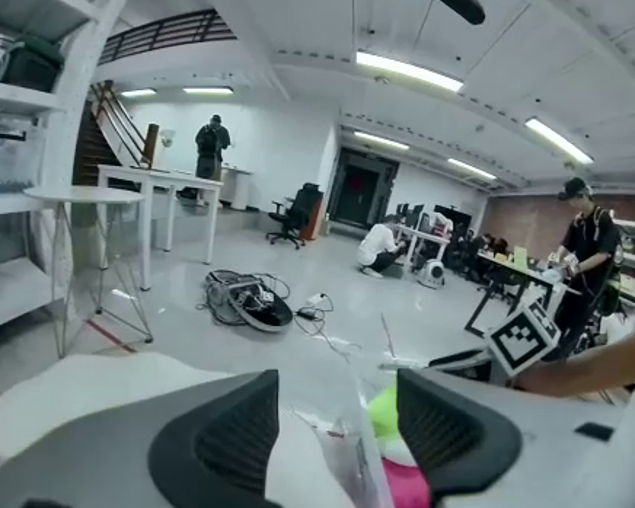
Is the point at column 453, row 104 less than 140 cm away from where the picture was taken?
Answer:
no
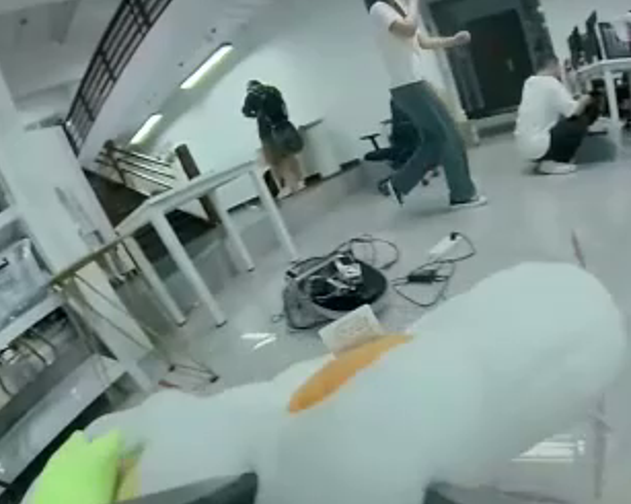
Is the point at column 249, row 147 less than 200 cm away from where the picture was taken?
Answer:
no
